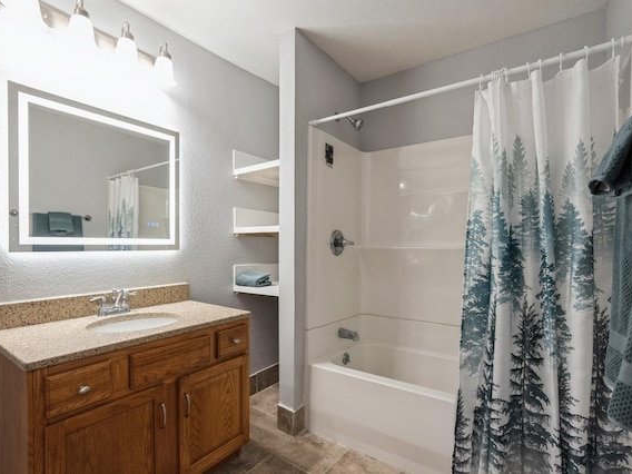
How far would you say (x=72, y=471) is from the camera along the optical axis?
3.69ft

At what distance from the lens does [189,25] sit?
1.96 m

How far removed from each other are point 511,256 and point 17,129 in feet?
7.21

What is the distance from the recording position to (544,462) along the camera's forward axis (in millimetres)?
1370

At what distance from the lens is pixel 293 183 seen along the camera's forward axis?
2.01 meters

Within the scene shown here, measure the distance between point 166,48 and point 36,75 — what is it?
0.63 meters

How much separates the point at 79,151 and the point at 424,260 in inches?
86.4

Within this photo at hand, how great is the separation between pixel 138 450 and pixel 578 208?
1.96m

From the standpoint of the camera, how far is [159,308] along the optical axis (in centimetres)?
181

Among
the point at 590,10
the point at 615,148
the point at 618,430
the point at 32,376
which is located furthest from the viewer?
the point at 590,10

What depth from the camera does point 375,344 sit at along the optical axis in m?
2.57

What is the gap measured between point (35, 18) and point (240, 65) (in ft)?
4.11

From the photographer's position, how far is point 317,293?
2.15m

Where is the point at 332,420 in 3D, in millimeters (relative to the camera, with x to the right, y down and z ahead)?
(93, 1074, 1959)

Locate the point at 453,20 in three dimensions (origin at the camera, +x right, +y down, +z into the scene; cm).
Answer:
(81, -128, 199)

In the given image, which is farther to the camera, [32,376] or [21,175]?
[21,175]

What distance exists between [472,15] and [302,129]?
1165mm

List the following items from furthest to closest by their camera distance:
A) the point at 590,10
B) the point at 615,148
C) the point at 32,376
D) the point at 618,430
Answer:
the point at 590,10 → the point at 618,430 → the point at 32,376 → the point at 615,148

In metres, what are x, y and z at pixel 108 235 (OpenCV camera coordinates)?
(-1.08, -0.01, 1.70)

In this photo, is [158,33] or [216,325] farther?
[158,33]

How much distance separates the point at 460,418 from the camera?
1501 mm

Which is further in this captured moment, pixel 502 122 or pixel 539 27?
pixel 539 27

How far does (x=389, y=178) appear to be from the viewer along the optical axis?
2.58 metres
